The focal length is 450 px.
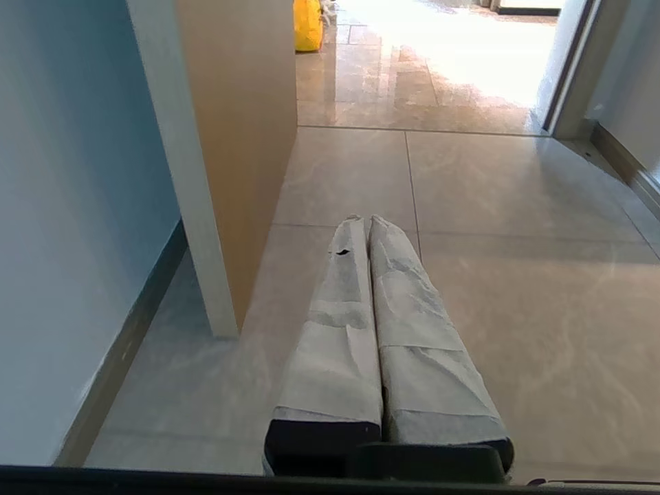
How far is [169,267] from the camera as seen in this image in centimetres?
108.3

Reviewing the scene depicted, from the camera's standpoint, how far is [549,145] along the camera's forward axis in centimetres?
166.1

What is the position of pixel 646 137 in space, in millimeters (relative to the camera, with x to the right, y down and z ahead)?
(987, -342, 1400)

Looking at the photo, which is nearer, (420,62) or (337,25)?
(420,62)

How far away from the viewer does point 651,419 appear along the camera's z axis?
82.9cm

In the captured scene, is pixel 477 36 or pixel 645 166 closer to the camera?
pixel 645 166

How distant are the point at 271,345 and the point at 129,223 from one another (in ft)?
1.263

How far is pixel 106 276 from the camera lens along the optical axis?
32.31 inches

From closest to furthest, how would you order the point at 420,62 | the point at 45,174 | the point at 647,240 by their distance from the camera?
1. the point at 45,174
2. the point at 647,240
3. the point at 420,62

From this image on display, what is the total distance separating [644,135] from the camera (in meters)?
1.415

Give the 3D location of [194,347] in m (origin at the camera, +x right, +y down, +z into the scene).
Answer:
(-0.286, 0.212, 0.935)

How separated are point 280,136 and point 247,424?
2.796 ft

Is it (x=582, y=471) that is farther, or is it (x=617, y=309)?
(x=617, y=309)

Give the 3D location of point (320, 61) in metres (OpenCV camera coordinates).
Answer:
(-0.050, -0.968, 2.336)

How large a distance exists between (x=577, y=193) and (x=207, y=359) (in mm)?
1221

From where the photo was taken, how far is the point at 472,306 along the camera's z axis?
1.039 m

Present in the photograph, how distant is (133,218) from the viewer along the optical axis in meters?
0.914

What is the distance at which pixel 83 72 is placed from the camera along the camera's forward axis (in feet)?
2.350

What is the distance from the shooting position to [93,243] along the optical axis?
2.522 feet

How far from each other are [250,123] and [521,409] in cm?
79.0

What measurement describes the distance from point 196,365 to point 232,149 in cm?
43.9

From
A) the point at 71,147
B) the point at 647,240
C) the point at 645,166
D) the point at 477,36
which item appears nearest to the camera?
the point at 71,147

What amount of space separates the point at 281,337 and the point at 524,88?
1.793 meters
